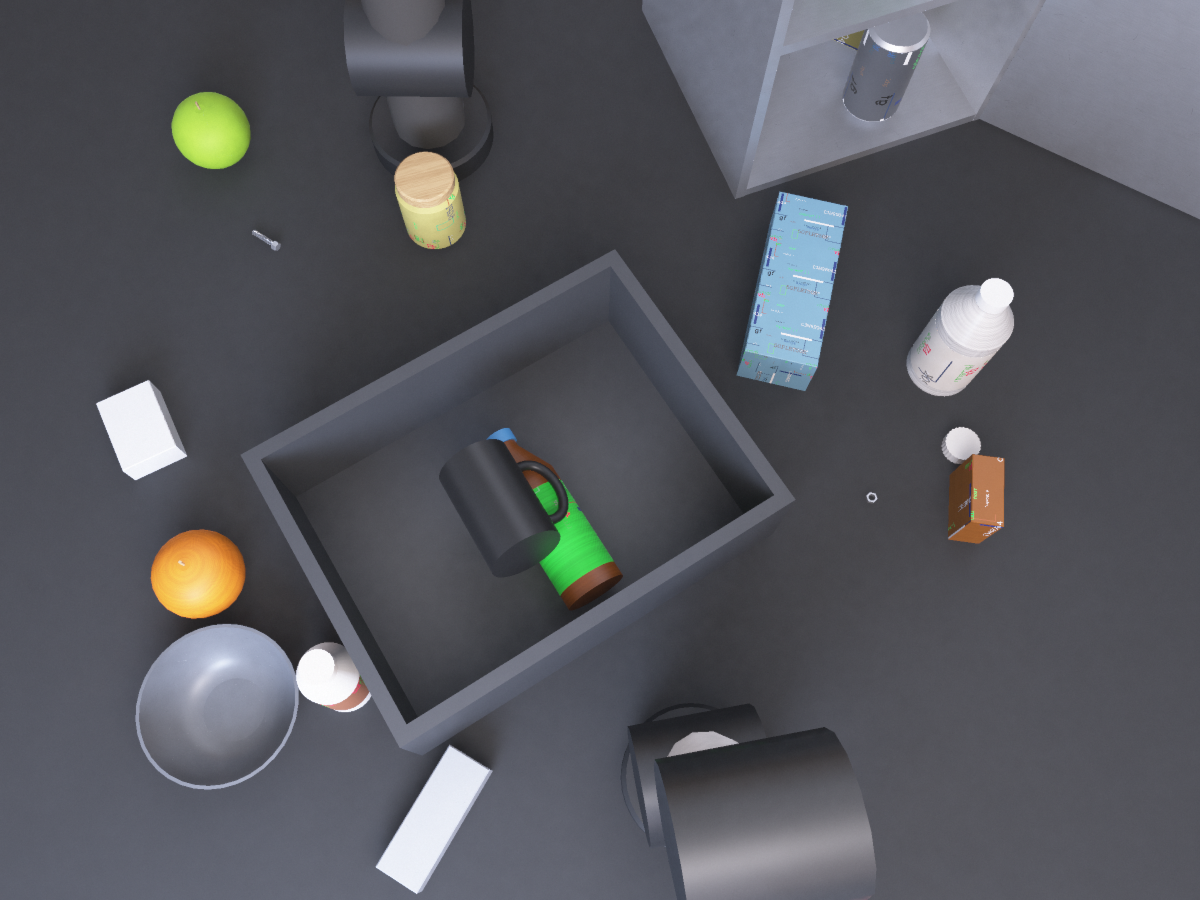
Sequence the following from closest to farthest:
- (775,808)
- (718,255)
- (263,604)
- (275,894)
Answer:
1. (775,808)
2. (275,894)
3. (263,604)
4. (718,255)

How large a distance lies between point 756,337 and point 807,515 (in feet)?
0.613

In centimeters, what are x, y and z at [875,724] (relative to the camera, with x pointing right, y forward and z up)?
(26.0, 96.2, -25.9)

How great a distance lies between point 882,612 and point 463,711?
16.50 inches

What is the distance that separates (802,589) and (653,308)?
312mm

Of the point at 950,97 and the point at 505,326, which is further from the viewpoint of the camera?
the point at 950,97

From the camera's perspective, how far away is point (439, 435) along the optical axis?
1051mm

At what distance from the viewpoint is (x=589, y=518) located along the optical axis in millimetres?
1023

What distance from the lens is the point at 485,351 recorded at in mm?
990

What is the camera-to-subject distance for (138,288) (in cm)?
110.7

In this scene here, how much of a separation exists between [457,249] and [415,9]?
0.851 ft

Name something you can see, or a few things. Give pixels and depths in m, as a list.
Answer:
- box [976,499]: 0.966 m

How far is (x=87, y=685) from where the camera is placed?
3.171ft

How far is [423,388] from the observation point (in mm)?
982

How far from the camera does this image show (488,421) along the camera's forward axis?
105.7 cm

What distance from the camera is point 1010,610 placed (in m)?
1.000

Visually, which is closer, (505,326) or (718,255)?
(505,326)

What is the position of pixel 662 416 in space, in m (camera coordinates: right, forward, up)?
(0.065, 1.061, 0.035)
